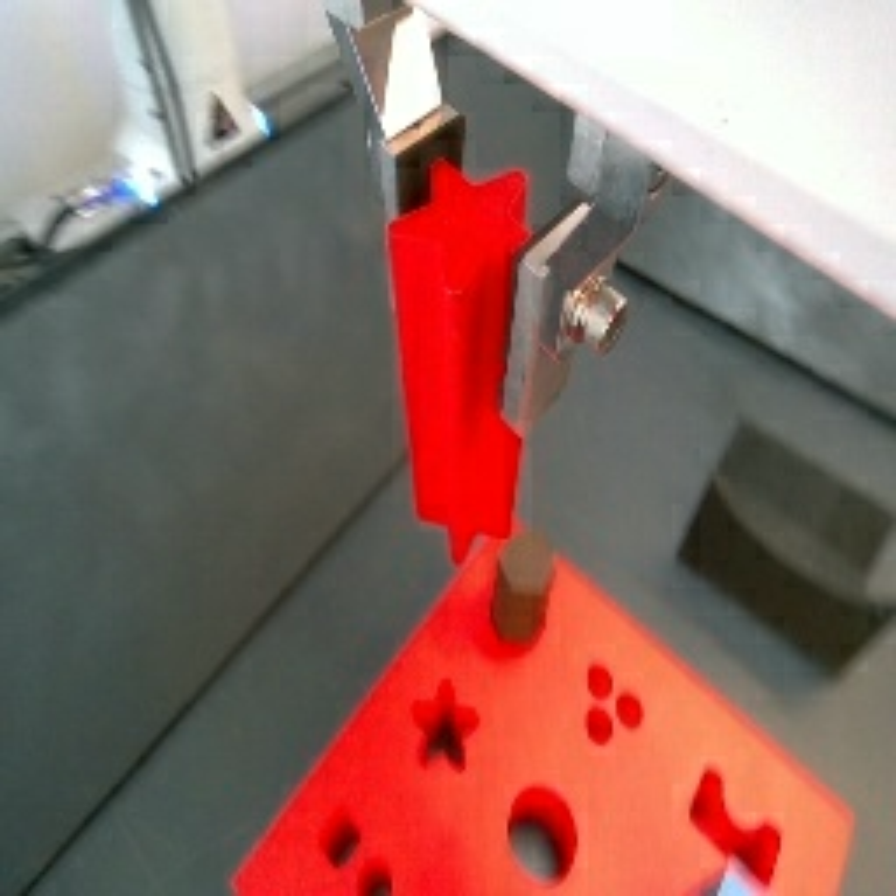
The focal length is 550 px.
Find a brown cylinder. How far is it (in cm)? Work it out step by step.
Position in the image: (519, 596)
Edges: (494, 583), (546, 591)
Size in pixels = √((546 - 494)² + (591 - 583)²) = 53 px
Actual size ≈ 2.9 cm
Distance = focal length × actual size / size in pixels = 550 × 2.9 / 53 = 30.1 cm
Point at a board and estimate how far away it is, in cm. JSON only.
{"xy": [351, 813], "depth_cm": 28.9}
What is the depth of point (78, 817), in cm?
32.7
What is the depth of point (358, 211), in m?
0.45
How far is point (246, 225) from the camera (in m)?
0.40
